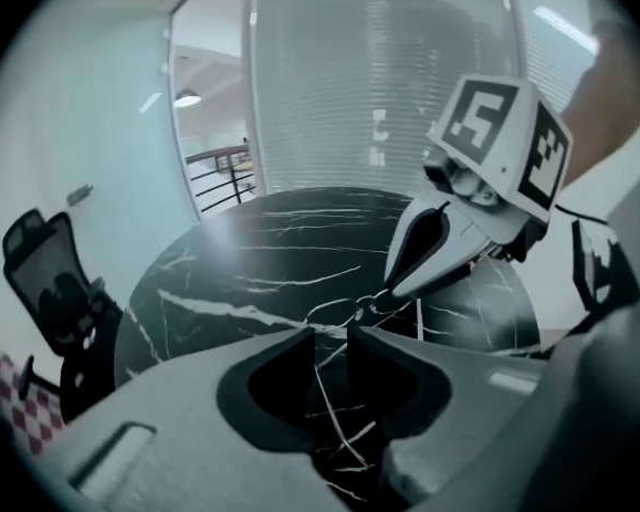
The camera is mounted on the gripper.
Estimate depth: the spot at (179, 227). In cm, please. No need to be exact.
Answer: Somewhere near 125 centimeters.
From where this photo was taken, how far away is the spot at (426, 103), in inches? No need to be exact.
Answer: 15 inches.
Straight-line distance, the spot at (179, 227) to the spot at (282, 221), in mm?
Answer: About 1441 millimeters apart.
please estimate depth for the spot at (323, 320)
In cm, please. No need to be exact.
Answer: That's 19 centimeters.
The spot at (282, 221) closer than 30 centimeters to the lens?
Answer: nope
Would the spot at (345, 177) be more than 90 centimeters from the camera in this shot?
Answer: nope
